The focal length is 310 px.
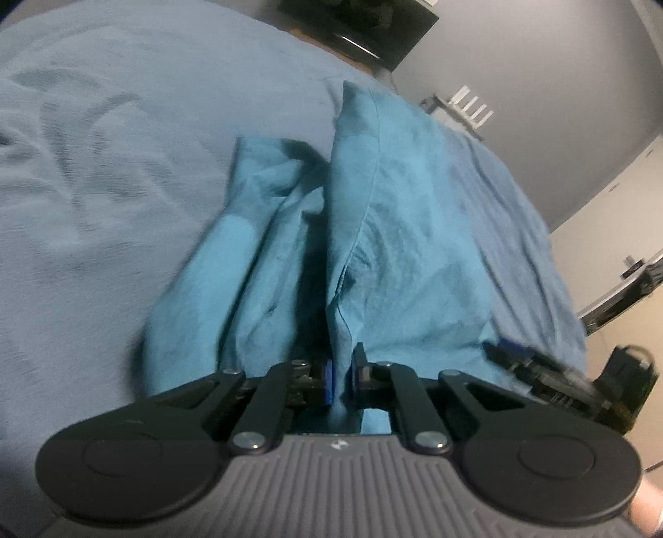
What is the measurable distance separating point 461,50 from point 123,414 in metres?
2.21

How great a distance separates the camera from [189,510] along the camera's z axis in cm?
3.8

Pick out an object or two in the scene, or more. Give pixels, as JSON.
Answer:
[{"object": "large teal garment", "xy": [398, 231]}, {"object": "blue bedspread", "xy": [103, 186]}]

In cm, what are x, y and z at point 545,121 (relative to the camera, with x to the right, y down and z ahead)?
(161.6, -119.4, 174.8)

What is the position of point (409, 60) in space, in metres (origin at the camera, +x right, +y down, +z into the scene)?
(0.455, -1.347, 1.534)

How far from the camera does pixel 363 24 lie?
130.0 cm

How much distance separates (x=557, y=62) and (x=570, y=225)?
1.61 metres

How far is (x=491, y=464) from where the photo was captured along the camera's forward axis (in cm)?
4.8

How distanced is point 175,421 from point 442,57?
2.15m

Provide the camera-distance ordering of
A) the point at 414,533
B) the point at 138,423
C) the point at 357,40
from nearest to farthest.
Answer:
1. the point at 414,533
2. the point at 138,423
3. the point at 357,40

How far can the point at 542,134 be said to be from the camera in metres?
1.82

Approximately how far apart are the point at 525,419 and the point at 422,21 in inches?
78.03

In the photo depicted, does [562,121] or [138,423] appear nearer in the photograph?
[138,423]

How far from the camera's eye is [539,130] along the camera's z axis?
1810 mm

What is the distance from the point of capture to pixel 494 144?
1.92 meters

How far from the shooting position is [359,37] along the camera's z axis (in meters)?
1.36

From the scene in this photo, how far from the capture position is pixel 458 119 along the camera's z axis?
1789mm

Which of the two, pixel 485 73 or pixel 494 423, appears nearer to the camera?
pixel 494 423
